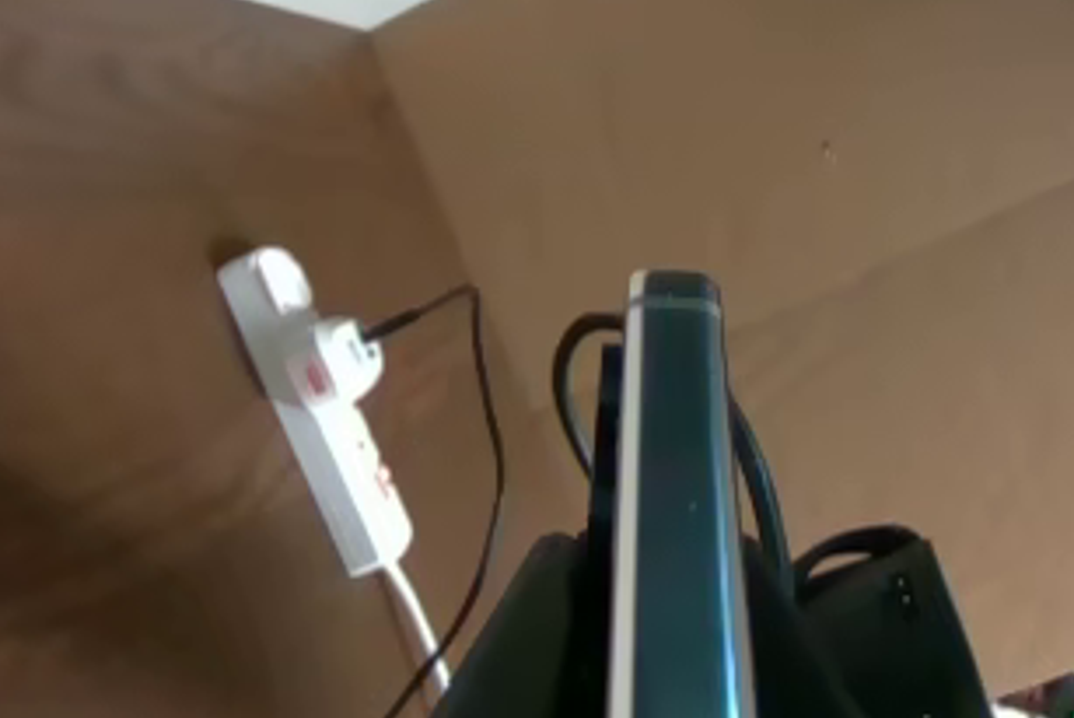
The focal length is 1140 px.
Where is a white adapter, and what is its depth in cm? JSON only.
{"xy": [313, 355], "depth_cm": 65.7}
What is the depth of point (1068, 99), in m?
0.990
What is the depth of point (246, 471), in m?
0.630
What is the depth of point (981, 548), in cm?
101.1
